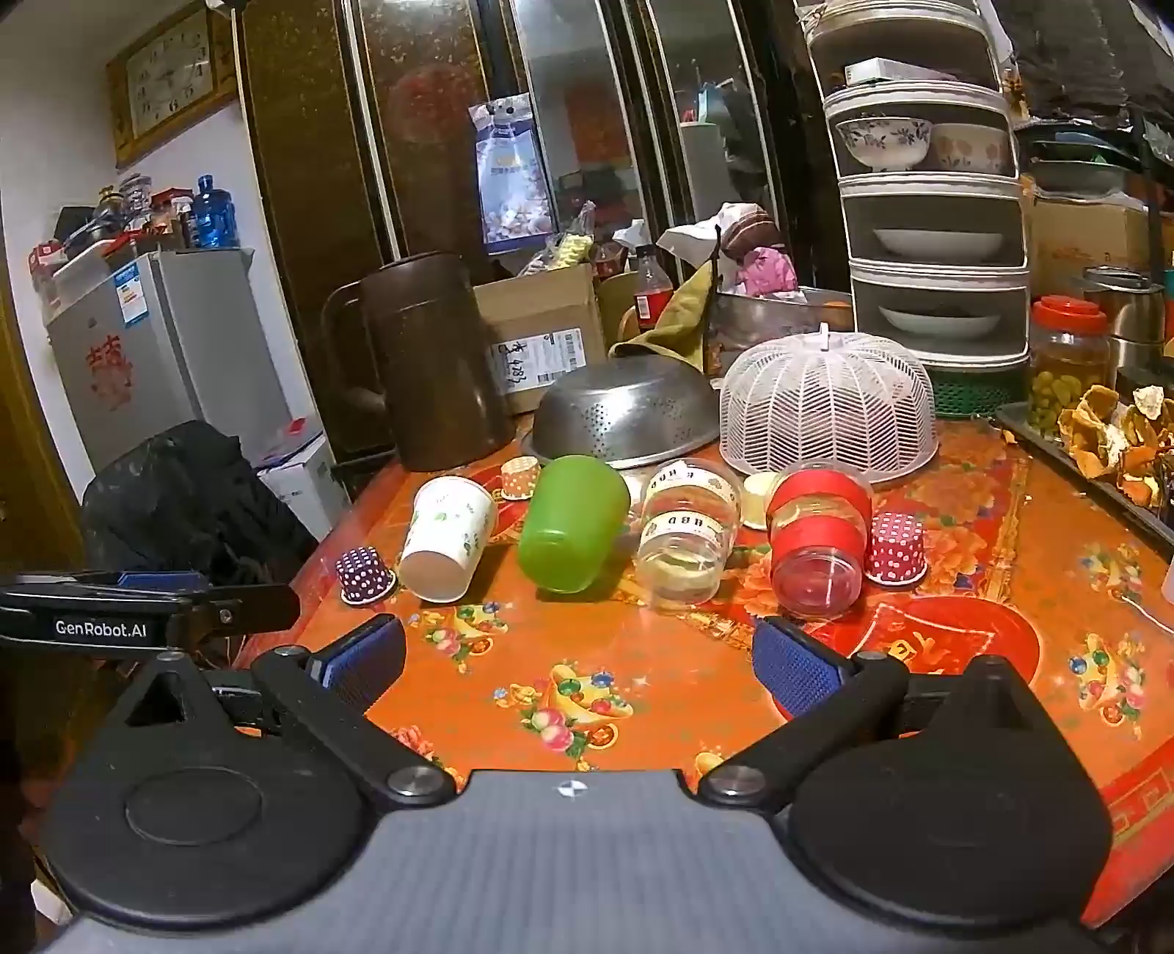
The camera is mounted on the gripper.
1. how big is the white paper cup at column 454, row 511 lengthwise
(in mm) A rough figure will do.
95
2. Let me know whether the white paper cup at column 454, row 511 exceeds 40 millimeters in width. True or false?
True.
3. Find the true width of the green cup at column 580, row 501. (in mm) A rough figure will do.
61
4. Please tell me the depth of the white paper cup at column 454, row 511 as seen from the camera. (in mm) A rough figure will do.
384
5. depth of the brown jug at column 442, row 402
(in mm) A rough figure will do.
616
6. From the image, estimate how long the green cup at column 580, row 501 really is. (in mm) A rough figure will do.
96
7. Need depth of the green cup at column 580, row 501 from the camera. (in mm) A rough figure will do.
359
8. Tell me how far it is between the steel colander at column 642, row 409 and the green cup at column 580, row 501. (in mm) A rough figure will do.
218
